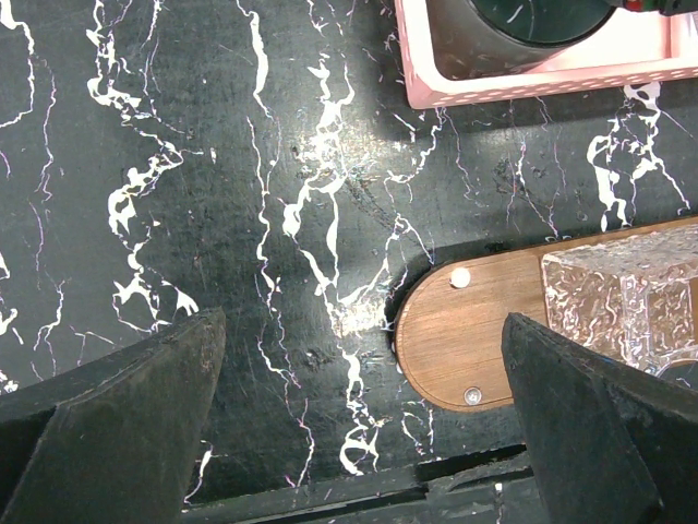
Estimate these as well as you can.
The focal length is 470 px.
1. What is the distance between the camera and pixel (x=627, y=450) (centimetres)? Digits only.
7.6
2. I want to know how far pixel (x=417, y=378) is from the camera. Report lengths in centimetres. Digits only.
29.9
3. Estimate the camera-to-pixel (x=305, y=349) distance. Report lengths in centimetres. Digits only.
31.9
